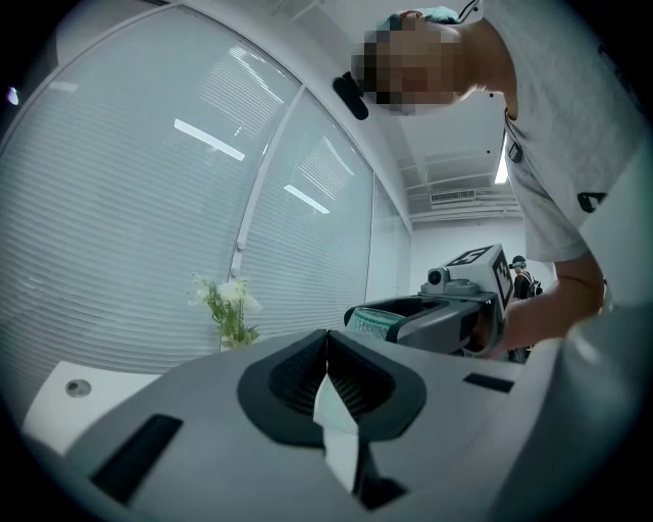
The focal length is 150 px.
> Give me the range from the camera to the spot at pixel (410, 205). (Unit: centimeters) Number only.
332.5
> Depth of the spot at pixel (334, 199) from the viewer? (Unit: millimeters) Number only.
989
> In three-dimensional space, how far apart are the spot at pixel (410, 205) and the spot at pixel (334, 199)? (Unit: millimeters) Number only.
3194
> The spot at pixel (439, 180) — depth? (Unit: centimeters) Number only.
236.3
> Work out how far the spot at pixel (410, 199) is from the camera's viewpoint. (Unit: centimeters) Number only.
334.3
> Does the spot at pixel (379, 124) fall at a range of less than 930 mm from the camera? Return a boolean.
False
